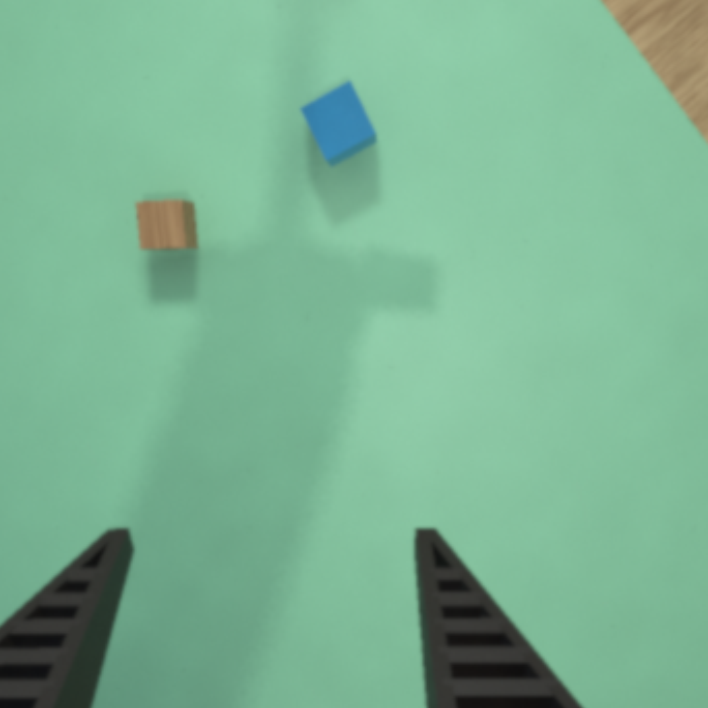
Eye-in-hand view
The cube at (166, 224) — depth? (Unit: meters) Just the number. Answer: 0.392
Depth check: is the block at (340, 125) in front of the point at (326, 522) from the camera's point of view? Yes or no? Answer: Yes.
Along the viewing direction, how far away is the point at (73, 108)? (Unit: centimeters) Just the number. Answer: 41.2
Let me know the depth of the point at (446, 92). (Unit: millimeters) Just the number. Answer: 400
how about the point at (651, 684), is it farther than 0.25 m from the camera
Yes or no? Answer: Yes.
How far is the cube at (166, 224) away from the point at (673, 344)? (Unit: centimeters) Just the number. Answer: 29.7
